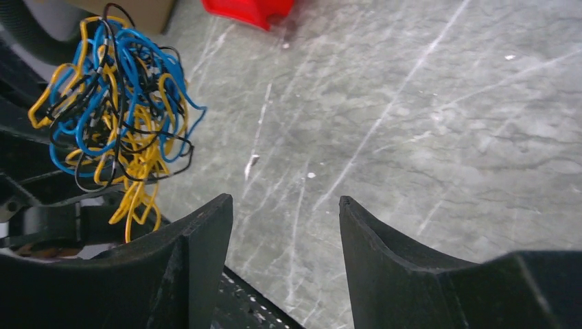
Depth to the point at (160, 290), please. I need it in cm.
Approximately 7.0 cm.
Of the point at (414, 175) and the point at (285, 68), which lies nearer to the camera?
The point at (414, 175).
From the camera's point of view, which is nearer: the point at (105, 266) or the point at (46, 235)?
The point at (105, 266).
